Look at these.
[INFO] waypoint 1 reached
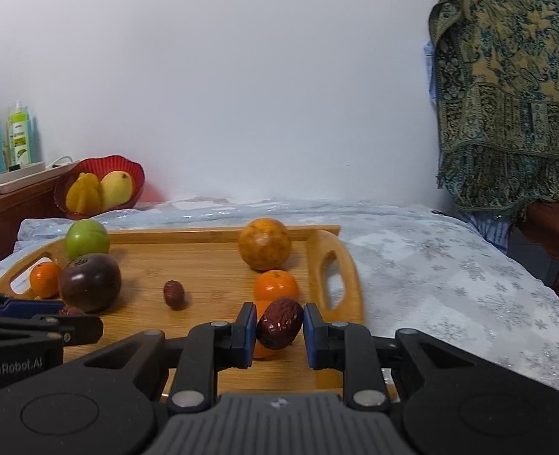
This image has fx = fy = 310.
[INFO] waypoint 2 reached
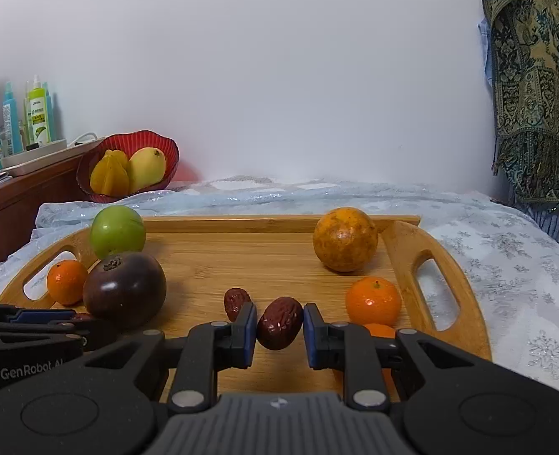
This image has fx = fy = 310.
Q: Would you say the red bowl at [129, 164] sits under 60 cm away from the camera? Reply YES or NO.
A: YES.
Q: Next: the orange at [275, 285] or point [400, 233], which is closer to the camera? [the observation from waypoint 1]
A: orange at [275, 285]
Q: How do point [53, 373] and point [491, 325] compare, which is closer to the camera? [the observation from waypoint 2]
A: point [53, 373]
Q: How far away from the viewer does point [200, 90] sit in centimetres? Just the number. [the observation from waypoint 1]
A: 67.6
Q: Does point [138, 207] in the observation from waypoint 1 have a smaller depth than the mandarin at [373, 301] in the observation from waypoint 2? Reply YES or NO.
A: NO.
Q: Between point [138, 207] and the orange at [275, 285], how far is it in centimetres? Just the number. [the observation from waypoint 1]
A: 53.2
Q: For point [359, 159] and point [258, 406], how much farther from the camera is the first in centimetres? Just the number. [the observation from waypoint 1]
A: 65.5
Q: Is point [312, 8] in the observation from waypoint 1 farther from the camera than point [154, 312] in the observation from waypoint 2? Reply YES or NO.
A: YES.
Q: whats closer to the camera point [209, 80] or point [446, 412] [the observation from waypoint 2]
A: point [446, 412]
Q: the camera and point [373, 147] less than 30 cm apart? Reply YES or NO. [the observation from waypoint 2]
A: NO.
